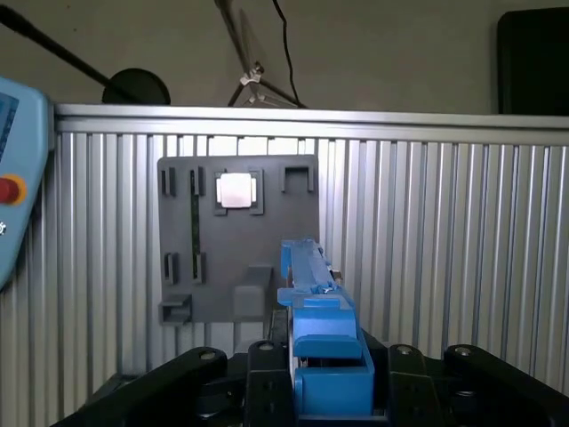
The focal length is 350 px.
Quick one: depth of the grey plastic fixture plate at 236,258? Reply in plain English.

Looks like 45.5 cm.

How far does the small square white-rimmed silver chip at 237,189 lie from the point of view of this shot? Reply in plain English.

43.7 cm, roughly.

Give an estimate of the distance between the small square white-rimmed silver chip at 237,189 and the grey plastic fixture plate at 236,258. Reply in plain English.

approx 9.0 cm

